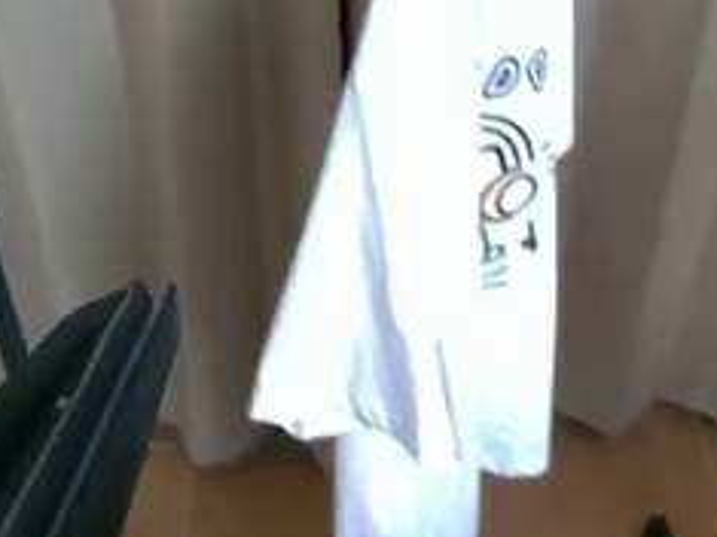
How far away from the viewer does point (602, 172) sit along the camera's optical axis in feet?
4.16

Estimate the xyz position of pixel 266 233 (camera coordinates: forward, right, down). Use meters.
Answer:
(1.303, -0.113, -0.043)

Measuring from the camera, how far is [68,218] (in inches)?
49.63

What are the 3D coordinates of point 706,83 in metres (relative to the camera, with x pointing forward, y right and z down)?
(1.145, 0.406, -0.215)

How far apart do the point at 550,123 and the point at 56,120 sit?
2.012ft

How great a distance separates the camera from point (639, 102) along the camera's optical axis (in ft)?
3.87

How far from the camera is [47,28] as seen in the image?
1.10 metres

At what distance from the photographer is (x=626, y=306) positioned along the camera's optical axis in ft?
4.50

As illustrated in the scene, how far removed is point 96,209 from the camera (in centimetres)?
125.8

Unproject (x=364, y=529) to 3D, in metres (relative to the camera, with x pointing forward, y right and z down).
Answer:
(0.821, 0.006, 0.218)

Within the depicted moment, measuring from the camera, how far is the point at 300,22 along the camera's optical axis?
107.0cm

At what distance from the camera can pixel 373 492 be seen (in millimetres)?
799

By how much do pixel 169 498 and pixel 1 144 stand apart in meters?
0.58

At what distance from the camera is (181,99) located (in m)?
1.14
